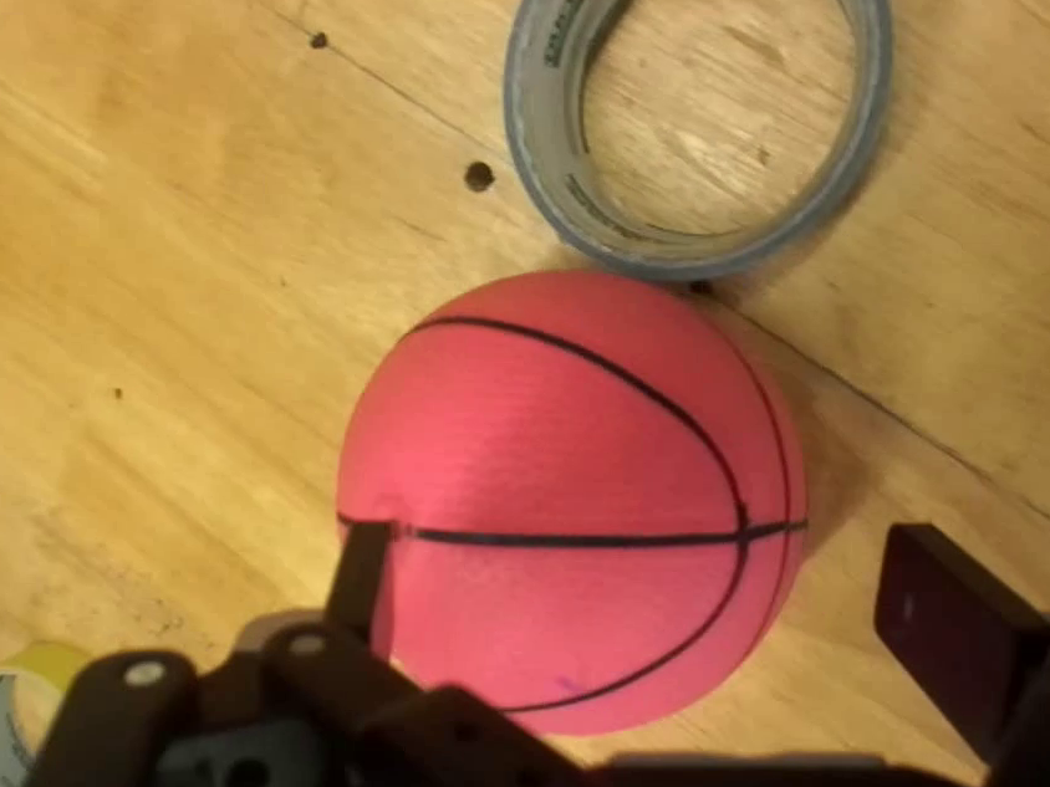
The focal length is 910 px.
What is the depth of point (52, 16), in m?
0.34
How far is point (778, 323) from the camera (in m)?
0.27
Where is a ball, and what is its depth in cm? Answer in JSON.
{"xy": [571, 451], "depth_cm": 18.5}
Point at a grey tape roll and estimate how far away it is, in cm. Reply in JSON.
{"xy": [577, 215], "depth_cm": 23.6}
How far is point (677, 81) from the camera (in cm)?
26.0
